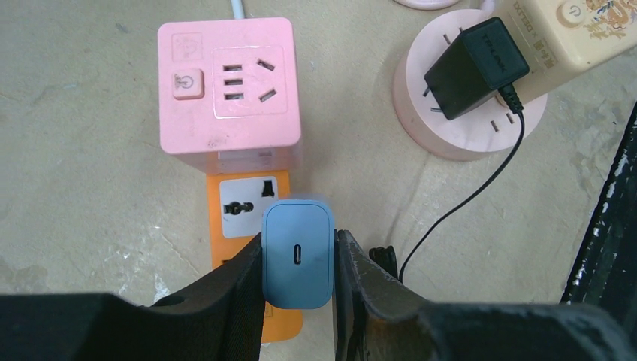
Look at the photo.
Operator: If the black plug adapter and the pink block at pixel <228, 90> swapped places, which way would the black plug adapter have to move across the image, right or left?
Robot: Left.
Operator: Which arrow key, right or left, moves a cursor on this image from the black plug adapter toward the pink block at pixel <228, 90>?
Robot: Left.
